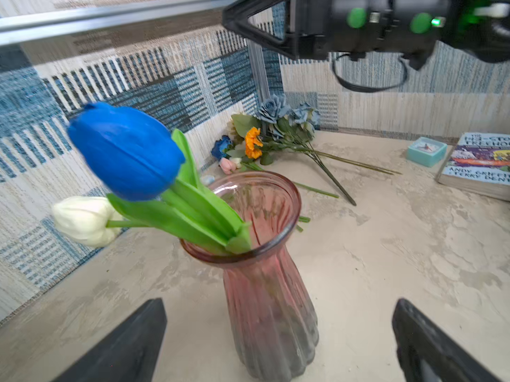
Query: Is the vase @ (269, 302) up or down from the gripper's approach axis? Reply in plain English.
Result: Move down.
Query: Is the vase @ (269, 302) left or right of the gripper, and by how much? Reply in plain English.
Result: My estimate is 0.004 meters left.
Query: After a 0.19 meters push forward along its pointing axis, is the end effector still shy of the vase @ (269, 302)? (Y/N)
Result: N
